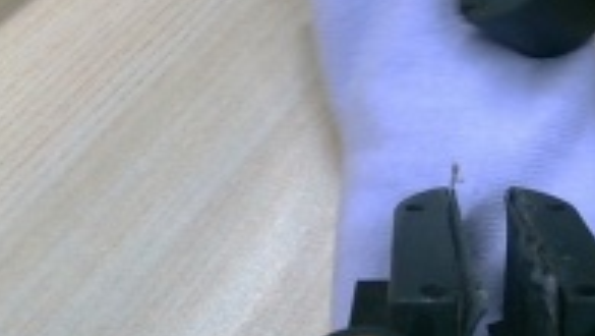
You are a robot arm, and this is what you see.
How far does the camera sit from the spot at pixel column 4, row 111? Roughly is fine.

15 centimetres

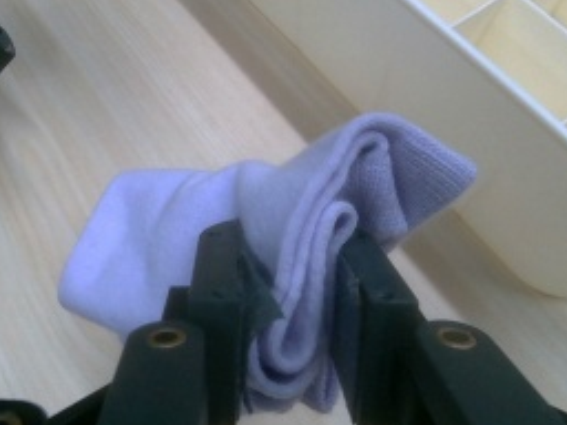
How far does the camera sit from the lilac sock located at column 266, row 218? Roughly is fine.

9 centimetres

